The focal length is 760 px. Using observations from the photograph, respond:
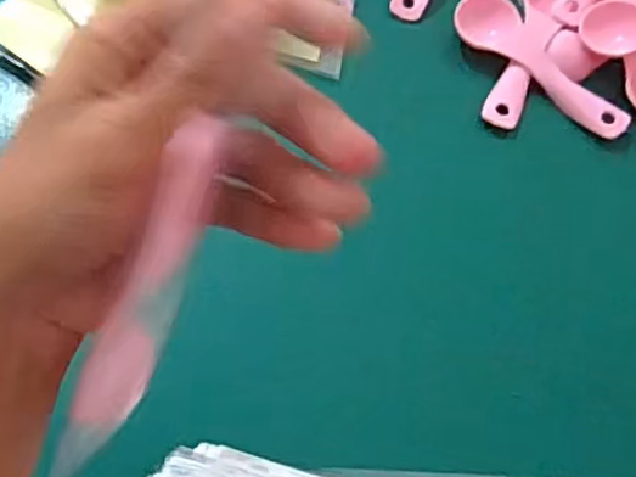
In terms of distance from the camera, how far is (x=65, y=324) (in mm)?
209

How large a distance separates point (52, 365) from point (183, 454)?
142mm

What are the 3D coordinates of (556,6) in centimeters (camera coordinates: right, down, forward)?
(13.7, -13.6, 46.1)

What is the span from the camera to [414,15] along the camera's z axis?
0.470 meters

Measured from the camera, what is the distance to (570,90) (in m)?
0.446

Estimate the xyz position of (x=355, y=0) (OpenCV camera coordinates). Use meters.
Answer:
(0.022, -0.145, 0.466)

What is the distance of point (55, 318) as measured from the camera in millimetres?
207

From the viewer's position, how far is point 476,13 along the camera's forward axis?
0.459 metres

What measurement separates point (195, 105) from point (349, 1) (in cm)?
31.1

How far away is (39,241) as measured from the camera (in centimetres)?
18.7

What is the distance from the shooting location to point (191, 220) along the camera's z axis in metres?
0.188

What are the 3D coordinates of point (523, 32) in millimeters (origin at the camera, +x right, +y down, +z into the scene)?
(117, -120, 457)

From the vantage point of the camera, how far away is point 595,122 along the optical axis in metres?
0.444

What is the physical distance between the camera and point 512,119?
1.433 feet
